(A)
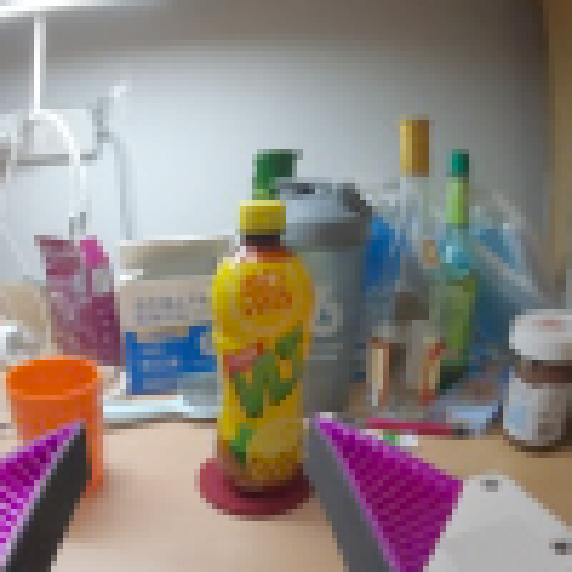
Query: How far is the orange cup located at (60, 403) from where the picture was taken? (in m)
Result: 0.313
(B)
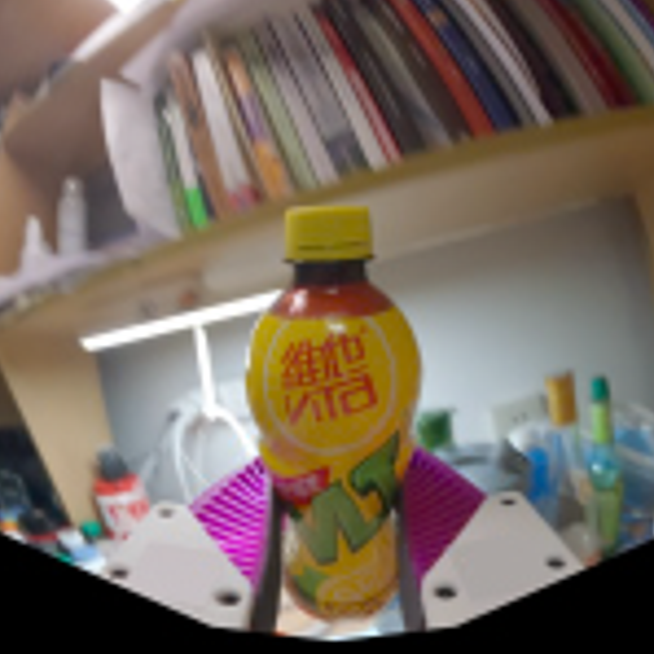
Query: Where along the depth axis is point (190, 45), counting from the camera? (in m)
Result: 0.343
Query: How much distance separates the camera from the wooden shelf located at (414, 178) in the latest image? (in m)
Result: 0.248
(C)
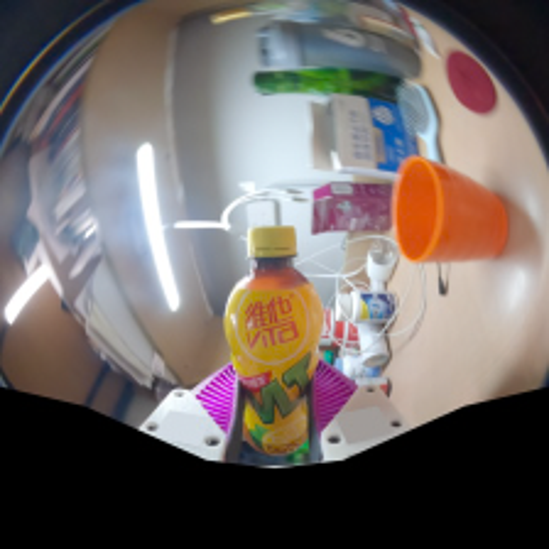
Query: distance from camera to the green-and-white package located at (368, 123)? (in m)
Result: 0.221
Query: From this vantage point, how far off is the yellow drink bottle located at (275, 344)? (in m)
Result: 0.087
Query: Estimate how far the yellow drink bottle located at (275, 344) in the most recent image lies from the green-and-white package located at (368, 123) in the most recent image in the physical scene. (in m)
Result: 0.302
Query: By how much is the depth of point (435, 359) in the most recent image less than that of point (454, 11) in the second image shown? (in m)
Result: 0.052
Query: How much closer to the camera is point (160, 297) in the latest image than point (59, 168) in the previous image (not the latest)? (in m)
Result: 0.212
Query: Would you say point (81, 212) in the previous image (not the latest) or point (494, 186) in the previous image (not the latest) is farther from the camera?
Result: point (81, 212) in the previous image (not the latest)
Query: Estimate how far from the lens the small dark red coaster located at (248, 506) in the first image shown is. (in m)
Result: 0.343
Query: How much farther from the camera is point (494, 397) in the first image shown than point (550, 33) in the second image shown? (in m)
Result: 0.262
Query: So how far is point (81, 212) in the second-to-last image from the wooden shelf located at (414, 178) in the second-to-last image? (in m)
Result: 0.580
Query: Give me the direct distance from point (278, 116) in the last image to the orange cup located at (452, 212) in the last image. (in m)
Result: 0.501
